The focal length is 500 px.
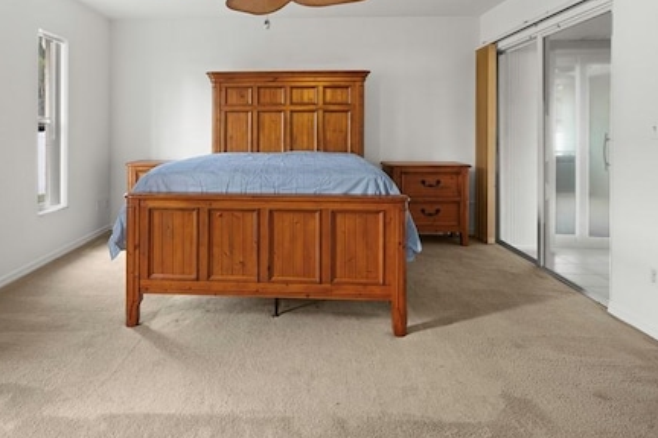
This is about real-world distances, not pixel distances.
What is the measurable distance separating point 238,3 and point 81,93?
2.65 m

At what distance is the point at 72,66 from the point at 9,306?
260 cm

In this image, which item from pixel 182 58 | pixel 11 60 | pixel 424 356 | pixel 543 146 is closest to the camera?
pixel 424 356

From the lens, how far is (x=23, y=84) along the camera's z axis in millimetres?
3632

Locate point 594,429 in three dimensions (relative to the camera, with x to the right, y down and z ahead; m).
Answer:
(0.95, 0.76, 1.94)

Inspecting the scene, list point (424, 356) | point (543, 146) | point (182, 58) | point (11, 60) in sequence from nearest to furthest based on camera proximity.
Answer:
point (424, 356)
point (11, 60)
point (543, 146)
point (182, 58)

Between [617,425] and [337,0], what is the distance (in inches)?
96.8

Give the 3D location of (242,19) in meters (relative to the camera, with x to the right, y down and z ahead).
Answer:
(-0.98, -2.27, 5.55)

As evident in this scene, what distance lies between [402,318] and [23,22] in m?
3.56

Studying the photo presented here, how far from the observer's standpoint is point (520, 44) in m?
4.86

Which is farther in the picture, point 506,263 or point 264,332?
point 506,263

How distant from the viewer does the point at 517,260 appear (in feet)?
15.6

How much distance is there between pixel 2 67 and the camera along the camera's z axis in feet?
10.9

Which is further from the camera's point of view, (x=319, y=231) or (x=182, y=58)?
(x=182, y=58)

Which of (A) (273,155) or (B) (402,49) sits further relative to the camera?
(B) (402,49)

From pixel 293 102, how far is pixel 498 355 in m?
3.55

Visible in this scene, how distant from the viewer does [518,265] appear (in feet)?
15.0

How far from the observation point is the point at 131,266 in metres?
2.80

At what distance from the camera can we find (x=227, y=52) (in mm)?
5606

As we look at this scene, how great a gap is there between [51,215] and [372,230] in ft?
10.0

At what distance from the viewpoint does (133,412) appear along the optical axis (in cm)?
188

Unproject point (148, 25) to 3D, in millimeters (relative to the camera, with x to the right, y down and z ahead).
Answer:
(-2090, -2246, 5544)

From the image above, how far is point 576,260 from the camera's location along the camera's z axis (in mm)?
4835
